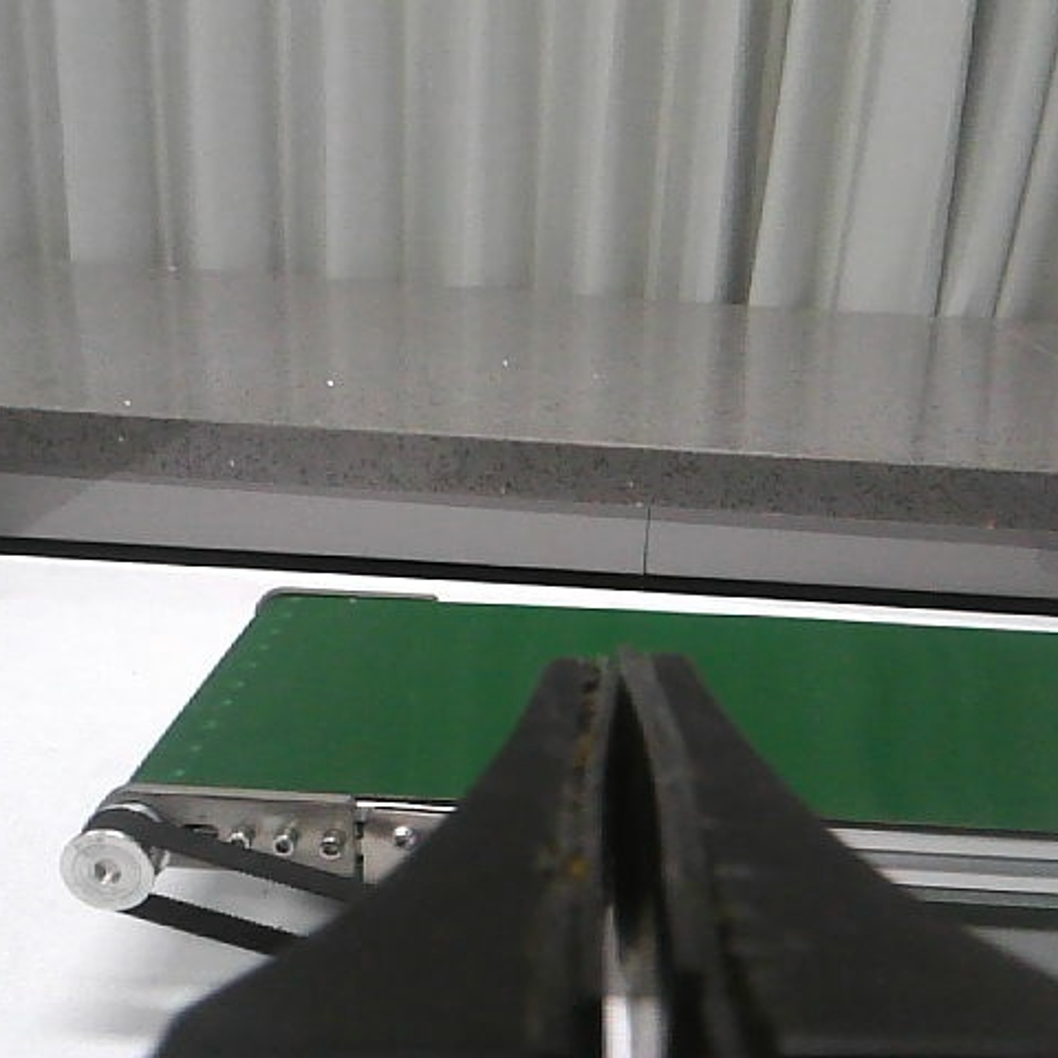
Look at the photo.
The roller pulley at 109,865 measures 3 centimetres across.
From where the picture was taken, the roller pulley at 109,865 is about 32 centimetres away.
